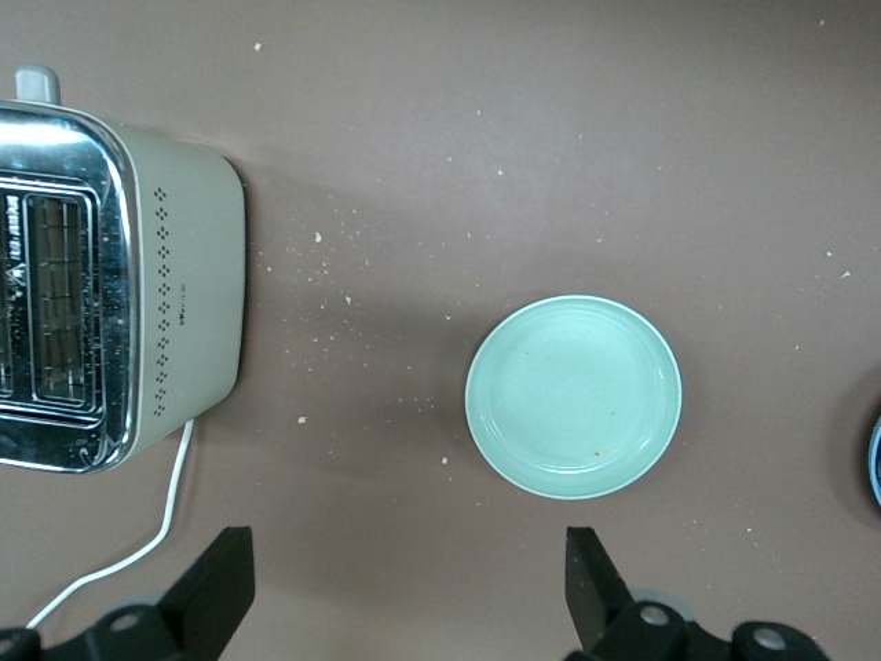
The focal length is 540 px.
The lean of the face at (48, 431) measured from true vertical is 87 deg.
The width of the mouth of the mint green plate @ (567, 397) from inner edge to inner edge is 18.9cm.
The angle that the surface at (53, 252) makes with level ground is 87 deg.
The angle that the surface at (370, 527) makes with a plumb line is 90 deg.
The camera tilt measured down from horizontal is 78 deg.
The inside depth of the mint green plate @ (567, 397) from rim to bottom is 1.5cm.
